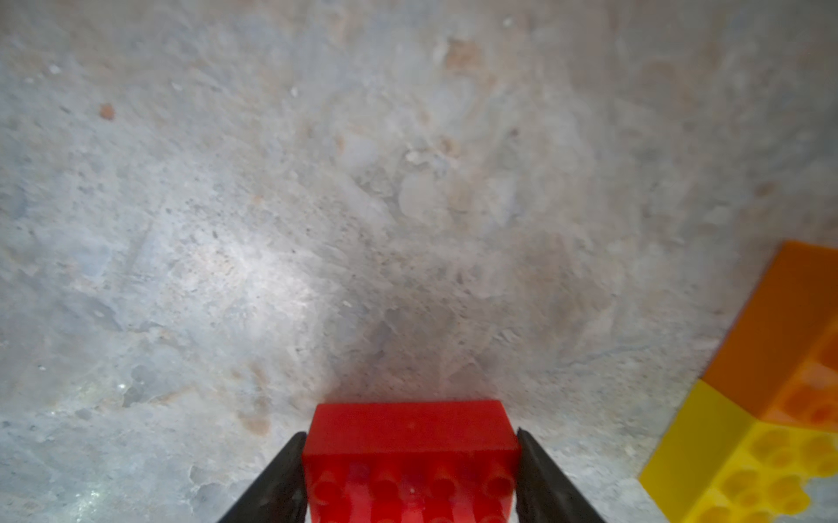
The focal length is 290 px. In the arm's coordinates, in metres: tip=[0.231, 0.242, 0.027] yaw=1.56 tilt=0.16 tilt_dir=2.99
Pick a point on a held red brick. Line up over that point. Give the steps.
Held red brick: at (408, 458)
Going straight down, the gripper lands at: (409, 442)
Error right in the image ≈ 0.000 m
Error up in the image ≈ 0.007 m (as if seen from straight overhead; perspective puts the point's pixel below the landing spot)
Image right, in the arm's axes = (cos(yaw), sin(yaw)) = (cos(1.56), sin(1.56)) = (0.011, 1.000)
Image up, in the arm's axes = (-sin(yaw), cos(yaw)) = (-1.000, 0.011)
Move = error right × image right + error up × image up = 0.000 × (0.011, 1.000) + 0.007 × (-1.000, 0.011) = (-0.007, 0.000) m
Goal = tip + move = (0.231, 0.242) + (-0.007, 0.000) = (0.224, 0.242) m
Length of the move = √((-0.007)² + 0.000²) = 0.007 m
Lined up already (within 0.02 m)? 0.007 < 0.02, so yes
